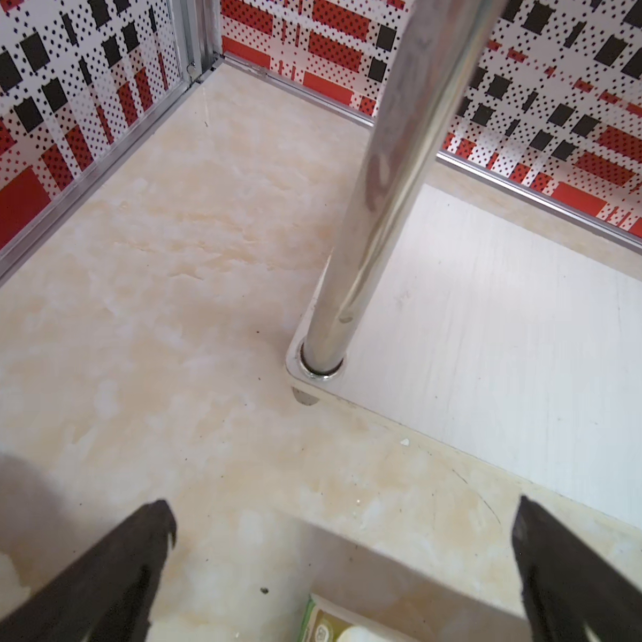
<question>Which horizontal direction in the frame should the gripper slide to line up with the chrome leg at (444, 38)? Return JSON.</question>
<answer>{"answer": "right"}</answer>
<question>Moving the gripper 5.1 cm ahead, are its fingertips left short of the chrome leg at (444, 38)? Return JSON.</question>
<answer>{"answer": false}</answer>
